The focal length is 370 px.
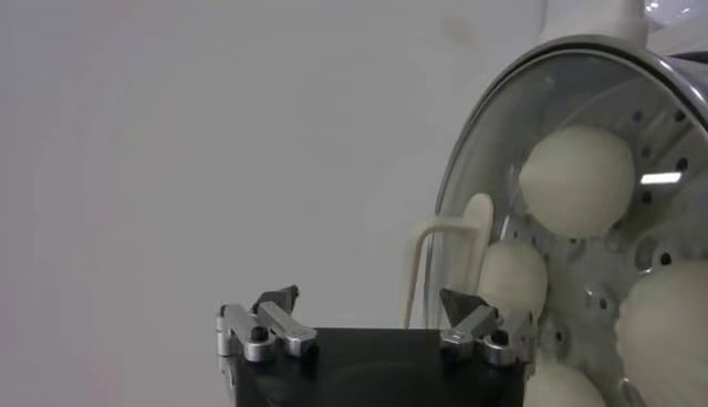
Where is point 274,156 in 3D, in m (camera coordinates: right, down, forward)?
(-0.116, -0.069, 0.521)

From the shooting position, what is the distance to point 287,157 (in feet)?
1.716

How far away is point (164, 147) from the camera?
1.646ft

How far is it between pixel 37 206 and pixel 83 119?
13.2 centimetres

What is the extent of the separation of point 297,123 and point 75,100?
29.6 centimetres

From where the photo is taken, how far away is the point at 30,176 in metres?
0.483

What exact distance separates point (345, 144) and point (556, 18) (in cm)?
38.0

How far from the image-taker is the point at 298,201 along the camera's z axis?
1.734 feet

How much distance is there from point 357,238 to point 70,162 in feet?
1.339

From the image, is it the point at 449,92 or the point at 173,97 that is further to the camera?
the point at 449,92

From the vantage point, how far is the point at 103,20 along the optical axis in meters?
0.483

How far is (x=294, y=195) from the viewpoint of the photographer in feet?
1.730

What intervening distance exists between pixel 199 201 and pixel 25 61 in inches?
11.21

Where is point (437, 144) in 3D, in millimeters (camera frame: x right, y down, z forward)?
(123, -91, 547)

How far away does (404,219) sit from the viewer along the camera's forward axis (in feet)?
1.796

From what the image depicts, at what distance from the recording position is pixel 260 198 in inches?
20.54

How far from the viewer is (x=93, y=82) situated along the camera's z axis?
48.5 centimetres

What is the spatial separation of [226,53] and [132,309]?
1.255 ft

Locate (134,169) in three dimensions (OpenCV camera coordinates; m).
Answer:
(-0.305, -0.049, 0.498)
